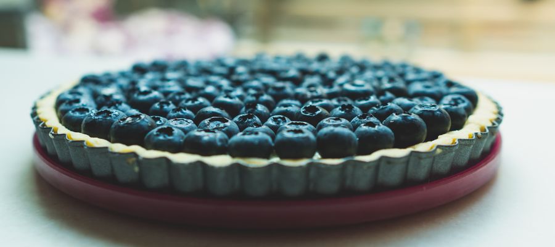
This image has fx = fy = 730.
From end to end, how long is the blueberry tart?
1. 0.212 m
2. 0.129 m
1
